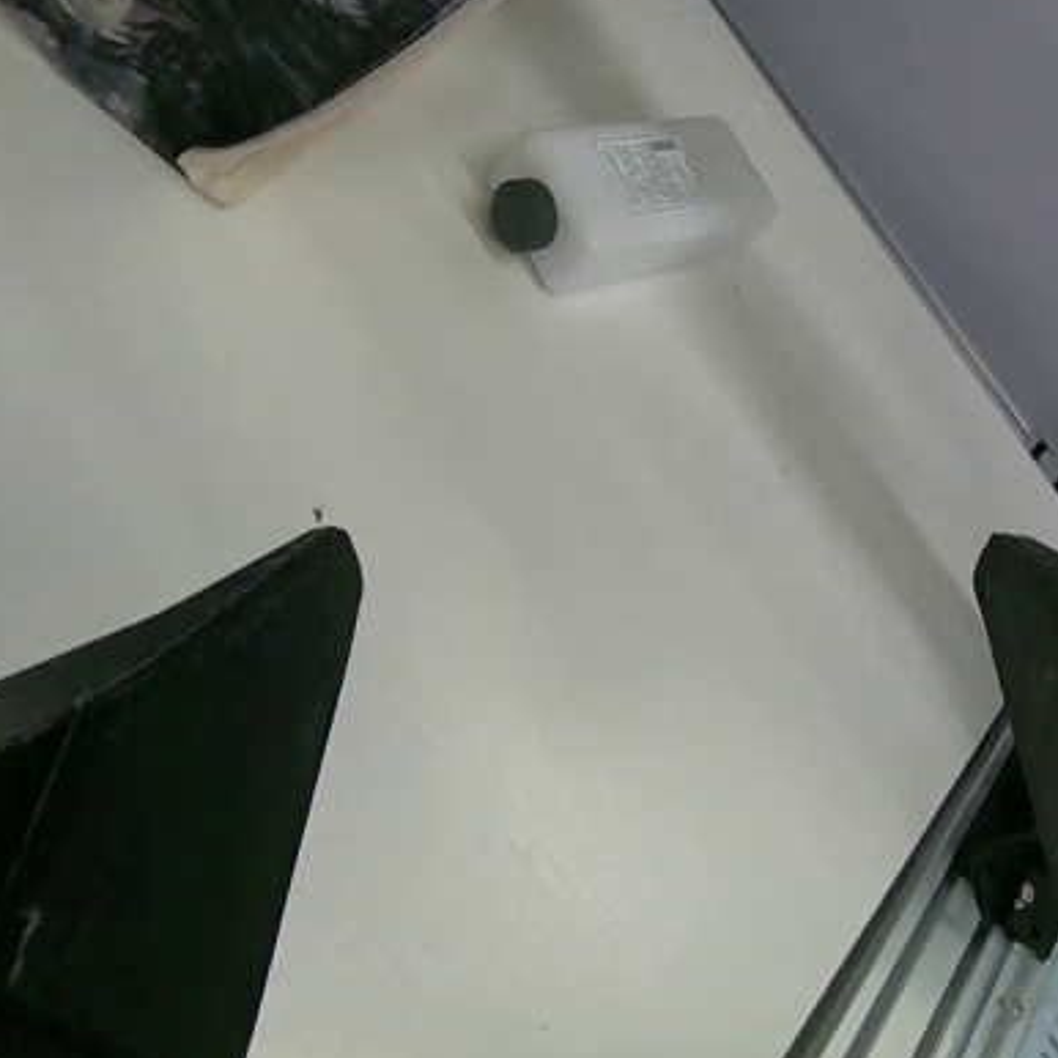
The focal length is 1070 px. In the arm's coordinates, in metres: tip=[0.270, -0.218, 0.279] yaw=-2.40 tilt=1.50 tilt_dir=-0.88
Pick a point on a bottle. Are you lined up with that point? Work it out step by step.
Bottle: pixel (609, 204)
Spot straight below the gripper: (161, 895)
Gap right in the image ≈ 0.110 m
Gap up in the image ≈ 0.332 m
Image right, in the arm's axes = (cos(yaw), sin(yaw)) = (cos(-2.40), sin(-2.40)) = (-0.737, -0.675)
Image up, in the arm's axes = (-sin(yaw), cos(yaw)) = (0.675, -0.737)
Move = gap right × image right + gap up × image up = 0.110 × (-0.737, -0.675) + 0.332 × (0.675, -0.737) = (0.143, -0.319) m
New position = tip + move = (0.270, -0.218) + (0.143, -0.319) = (0.413, -0.537) m
Distance to move = √(0.143² + (-0.319)²) = 0.350 m
Lined up (within 0.02 m)? 0.350 ≥ 0.02, so no
